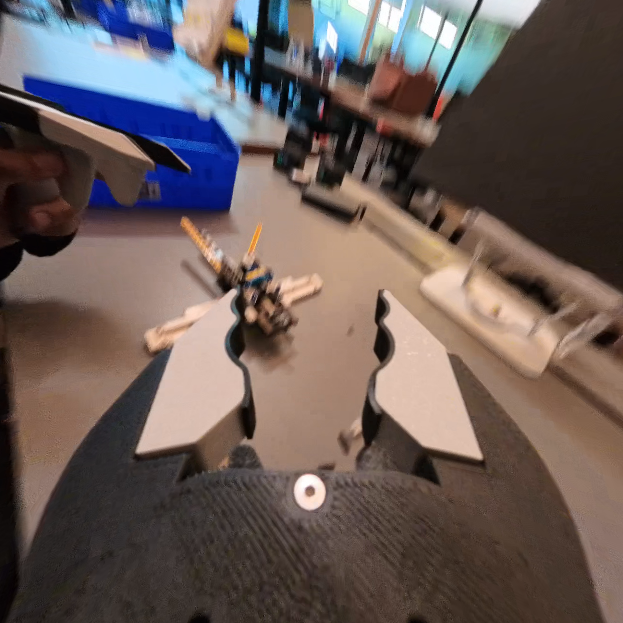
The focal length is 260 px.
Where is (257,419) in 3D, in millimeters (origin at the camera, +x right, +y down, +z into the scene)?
(-50, 100, 242)

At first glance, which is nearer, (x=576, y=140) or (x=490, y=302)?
(x=576, y=140)

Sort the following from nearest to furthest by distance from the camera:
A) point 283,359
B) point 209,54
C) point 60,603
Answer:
1. point 60,603
2. point 283,359
3. point 209,54

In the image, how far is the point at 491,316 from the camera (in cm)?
45.3

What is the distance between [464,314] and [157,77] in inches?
50.02

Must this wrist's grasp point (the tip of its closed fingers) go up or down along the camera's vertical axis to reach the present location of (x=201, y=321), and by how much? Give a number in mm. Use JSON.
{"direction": "down", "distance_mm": 18}

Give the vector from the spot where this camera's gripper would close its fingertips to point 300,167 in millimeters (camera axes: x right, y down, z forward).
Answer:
(-28, -361, 530)

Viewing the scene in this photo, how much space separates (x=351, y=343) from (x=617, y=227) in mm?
327

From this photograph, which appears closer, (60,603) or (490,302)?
(60,603)

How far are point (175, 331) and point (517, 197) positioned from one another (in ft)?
1.510

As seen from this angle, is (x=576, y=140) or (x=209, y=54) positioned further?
(x=209, y=54)

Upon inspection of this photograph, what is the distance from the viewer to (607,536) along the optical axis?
0.253m

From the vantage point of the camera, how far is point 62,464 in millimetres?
185

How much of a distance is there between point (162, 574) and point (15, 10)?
6.573ft

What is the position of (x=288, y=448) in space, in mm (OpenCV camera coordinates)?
(-20, 122, 232)

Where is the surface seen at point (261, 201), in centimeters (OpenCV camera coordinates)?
(-10.5, -23.2, 55.0)

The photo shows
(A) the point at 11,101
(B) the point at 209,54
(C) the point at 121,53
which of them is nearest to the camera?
(A) the point at 11,101

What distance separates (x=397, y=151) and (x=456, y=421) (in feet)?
6.984

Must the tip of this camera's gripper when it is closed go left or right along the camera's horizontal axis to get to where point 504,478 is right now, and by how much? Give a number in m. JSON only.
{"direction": "right", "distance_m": 0.041}

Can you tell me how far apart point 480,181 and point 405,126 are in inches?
66.72

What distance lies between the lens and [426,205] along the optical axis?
3.142 m

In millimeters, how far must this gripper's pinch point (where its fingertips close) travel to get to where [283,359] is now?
161

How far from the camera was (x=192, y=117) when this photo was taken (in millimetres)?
518

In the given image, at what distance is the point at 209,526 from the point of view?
0.149 feet

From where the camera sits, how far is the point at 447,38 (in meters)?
4.576

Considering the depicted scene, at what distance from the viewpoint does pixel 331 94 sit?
1.993 meters

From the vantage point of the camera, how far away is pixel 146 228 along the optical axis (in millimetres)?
389
